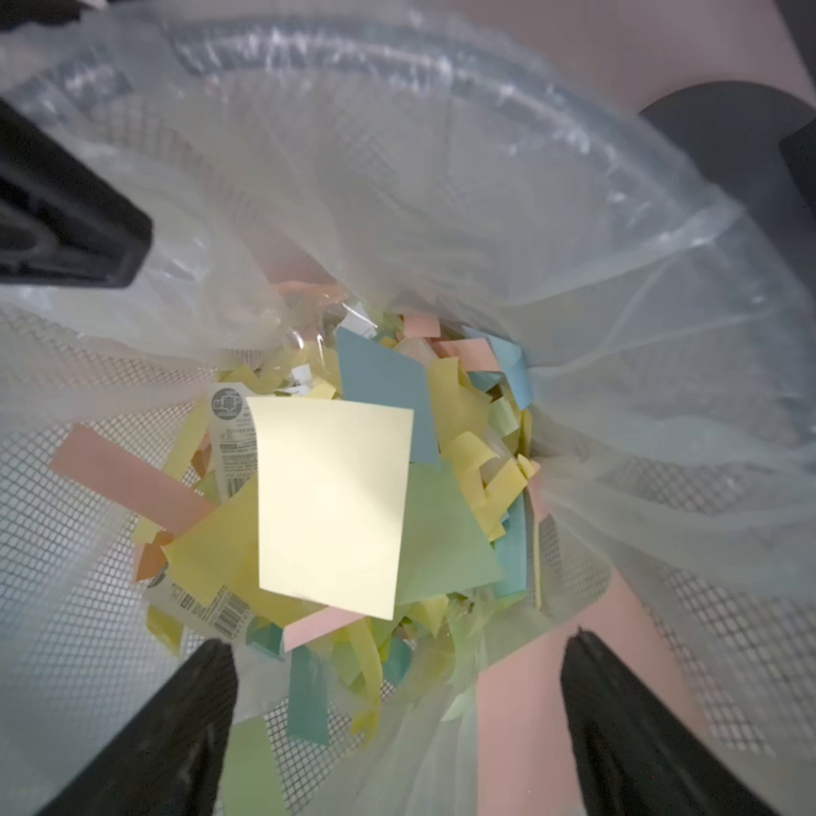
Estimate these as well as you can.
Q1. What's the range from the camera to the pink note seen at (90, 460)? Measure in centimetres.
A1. Roughly 16.8 centimetres.

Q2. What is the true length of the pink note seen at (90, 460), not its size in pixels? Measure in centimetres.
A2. I'd guess 5.6 centimetres.

